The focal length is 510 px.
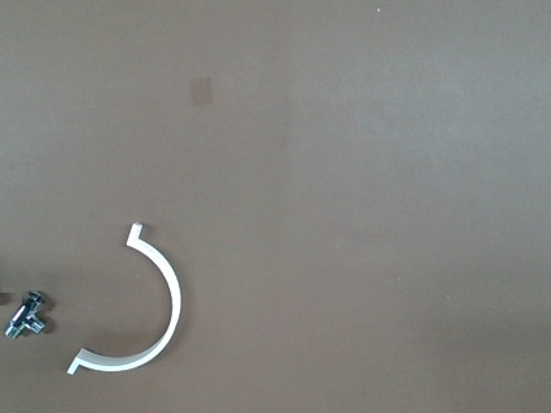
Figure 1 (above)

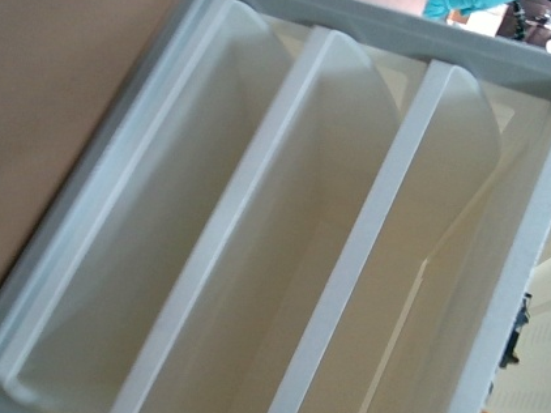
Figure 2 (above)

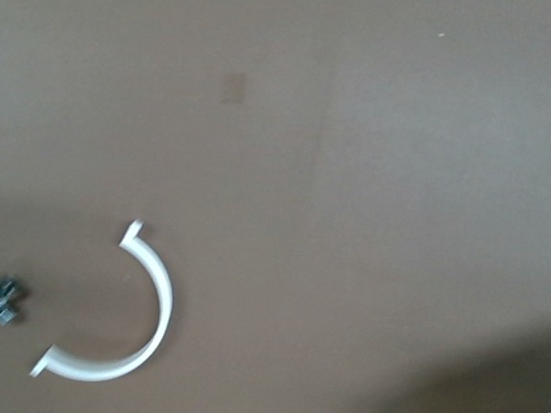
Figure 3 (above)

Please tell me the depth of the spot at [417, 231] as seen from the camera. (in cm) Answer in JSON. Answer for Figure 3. {"estimate_cm": 55.5}
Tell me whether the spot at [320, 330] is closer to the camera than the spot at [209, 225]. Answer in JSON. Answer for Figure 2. {"estimate": true}
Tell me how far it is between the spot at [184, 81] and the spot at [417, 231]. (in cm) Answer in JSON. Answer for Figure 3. {"estimate_cm": 28.9}
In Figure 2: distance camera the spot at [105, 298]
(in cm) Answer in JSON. {"estimate_cm": 30.2}
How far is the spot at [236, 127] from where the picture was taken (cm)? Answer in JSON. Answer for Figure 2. {"estimate_cm": 38.1}
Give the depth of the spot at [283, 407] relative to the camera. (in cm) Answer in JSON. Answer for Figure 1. {"estimate_cm": 60.5}
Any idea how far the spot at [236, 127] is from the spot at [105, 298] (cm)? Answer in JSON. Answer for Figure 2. {"estimate_cm": 15.9}
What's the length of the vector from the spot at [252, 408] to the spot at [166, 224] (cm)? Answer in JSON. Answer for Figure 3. {"estimate_cm": 22.7}
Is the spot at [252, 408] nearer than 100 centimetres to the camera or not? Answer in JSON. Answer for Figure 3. {"estimate": true}
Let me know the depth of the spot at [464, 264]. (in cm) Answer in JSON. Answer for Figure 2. {"estimate_cm": 30.1}
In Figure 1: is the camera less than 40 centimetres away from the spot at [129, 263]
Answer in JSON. {"estimate": false}
